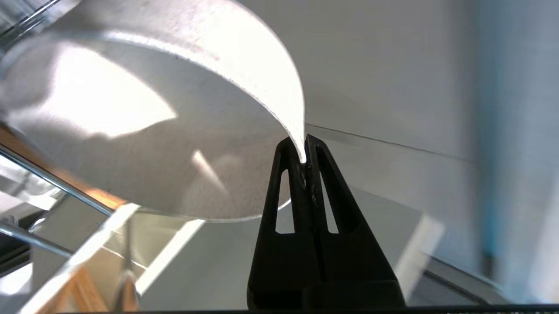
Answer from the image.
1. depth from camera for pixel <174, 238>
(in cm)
30.4
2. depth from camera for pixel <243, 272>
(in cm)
32.7
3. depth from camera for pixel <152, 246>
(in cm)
30.3
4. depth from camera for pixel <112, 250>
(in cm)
30.5
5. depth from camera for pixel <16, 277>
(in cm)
50.0
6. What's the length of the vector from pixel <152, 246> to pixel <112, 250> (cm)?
4.4
